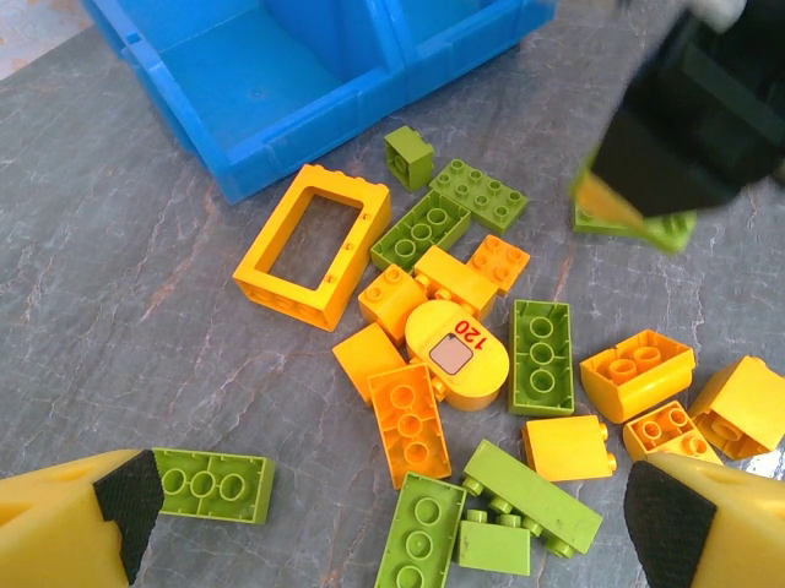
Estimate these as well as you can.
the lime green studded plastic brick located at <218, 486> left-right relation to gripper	Left
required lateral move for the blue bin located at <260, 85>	Left
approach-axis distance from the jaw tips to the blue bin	15 inches
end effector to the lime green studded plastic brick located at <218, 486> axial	4 inches
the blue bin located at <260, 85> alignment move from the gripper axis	Left: 5 inches / up: 2 inches
